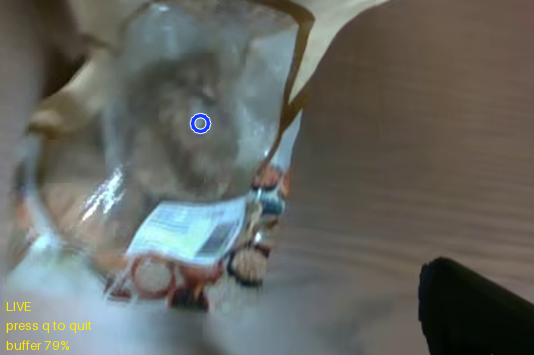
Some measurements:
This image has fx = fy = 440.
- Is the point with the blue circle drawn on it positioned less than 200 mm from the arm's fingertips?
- yep
